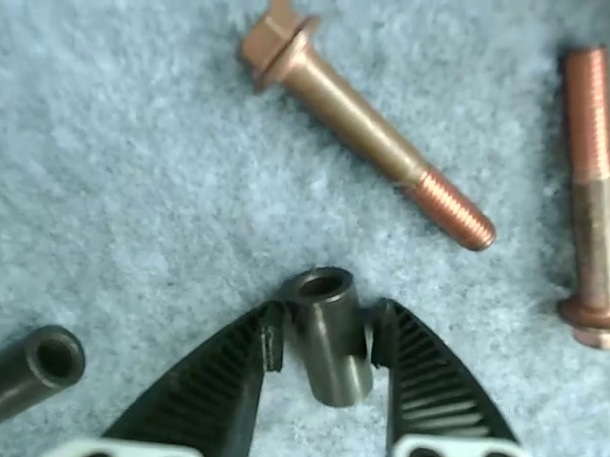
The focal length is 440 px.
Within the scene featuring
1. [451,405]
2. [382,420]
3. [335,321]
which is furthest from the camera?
[382,420]

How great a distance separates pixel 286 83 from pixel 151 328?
7.8 cm

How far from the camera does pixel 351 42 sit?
3.81 inches

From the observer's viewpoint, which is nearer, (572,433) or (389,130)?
(389,130)

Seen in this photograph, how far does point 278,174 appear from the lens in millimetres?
108

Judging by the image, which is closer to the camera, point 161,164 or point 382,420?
point 161,164

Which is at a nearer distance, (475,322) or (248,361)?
(248,361)

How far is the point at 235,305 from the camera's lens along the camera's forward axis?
12.1cm

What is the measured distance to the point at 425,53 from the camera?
97 mm

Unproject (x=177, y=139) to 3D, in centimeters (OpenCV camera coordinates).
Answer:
(-3.0, -2.1, 10.5)

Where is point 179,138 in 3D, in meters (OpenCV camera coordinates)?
(-0.030, -0.021, 0.105)

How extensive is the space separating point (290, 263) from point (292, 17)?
0.193 feet

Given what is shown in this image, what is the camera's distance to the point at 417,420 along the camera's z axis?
3.23 inches

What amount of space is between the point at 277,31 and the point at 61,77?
0.172ft

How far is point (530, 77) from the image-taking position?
0.325ft

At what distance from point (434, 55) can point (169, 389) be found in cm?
9.0

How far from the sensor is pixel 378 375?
0.13 meters

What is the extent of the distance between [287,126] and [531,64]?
0.187ft

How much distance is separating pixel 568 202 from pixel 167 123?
0.10m

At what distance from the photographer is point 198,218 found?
112 millimetres

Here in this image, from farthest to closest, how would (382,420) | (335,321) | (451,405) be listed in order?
(382,420) → (335,321) → (451,405)

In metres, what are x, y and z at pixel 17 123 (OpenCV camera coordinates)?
(-0.067, -0.024, 0.104)

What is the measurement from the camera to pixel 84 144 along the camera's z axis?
0.11 meters
